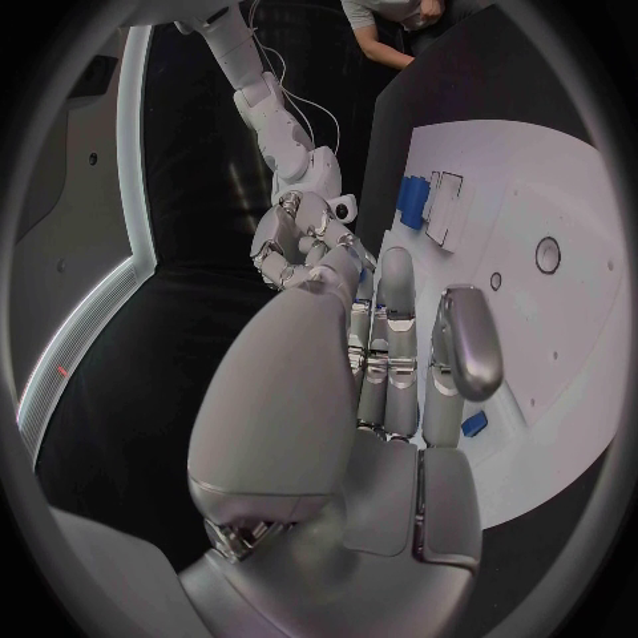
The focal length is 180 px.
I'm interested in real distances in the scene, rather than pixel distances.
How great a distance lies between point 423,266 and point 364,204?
1.319 ft

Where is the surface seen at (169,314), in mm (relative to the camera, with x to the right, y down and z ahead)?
(-993, -34, 935)

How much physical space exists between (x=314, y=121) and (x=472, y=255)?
0.92m

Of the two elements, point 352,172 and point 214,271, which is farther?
point 214,271

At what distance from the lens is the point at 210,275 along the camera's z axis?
1228mm

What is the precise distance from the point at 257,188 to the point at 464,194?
1198 mm

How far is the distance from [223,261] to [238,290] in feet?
1.05

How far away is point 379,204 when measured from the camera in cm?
42.3

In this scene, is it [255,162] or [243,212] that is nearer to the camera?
[255,162]

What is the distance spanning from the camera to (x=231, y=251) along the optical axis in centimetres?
124.6

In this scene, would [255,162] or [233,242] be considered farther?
[233,242]

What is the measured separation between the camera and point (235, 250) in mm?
1242

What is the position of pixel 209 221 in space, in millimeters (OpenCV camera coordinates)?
(-827, -591, 1108)

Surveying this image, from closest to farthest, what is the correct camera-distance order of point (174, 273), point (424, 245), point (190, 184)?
point (424, 245) < point (190, 184) < point (174, 273)

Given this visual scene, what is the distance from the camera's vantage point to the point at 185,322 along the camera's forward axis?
3.020 ft

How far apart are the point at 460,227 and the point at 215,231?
1450 mm

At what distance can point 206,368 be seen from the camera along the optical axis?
2.532 feet

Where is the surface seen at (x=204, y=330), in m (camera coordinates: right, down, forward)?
(-0.672, 0.043, 0.907)

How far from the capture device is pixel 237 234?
3.870ft

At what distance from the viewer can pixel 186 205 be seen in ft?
3.36

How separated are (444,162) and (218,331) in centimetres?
107.6

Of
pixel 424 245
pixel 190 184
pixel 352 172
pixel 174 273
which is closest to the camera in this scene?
pixel 424 245

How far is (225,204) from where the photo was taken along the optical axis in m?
1.05
